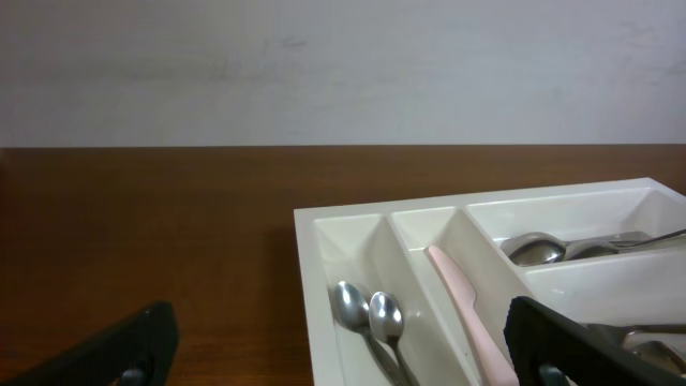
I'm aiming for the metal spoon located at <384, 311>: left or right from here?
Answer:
I'm going with right.
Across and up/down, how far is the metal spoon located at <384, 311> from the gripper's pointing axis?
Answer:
Move 3.3 cm right and 13.6 cm down.
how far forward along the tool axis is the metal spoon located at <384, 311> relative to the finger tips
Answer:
Close to 13.9 cm.
